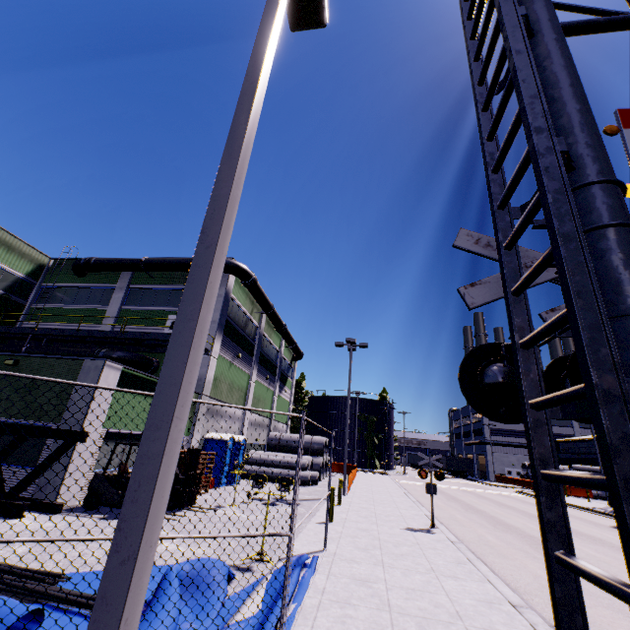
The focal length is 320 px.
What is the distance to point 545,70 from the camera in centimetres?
300

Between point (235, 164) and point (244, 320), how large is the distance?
2460 centimetres

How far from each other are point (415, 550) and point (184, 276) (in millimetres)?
21601

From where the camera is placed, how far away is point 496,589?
7.14m

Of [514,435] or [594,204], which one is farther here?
[514,435]

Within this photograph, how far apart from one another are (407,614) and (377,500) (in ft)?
48.1

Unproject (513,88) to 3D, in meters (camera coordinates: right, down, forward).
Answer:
(1.86, -2.12, 2.95)

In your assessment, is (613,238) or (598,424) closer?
(598,424)

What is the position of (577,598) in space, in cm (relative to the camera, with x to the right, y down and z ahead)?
(161, 174, 193)

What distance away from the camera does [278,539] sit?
968cm

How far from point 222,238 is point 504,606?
8727 mm

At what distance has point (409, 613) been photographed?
5625 millimetres

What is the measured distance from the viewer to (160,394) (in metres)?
2.02

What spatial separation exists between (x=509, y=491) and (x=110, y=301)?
49.0m

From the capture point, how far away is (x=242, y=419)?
87.1 feet

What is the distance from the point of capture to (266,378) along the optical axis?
3209 cm

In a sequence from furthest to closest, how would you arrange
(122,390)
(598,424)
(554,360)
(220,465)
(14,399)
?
(220,465)
(14,399)
(122,390)
(554,360)
(598,424)

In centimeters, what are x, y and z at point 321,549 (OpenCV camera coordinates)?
(18, 646, 867)

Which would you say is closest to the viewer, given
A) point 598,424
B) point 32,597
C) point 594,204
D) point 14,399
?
point 598,424

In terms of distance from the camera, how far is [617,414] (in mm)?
1609

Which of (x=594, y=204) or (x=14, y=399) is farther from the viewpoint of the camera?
(x=14, y=399)

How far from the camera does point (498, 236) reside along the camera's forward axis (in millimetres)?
2971

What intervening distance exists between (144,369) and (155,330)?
3.27 meters
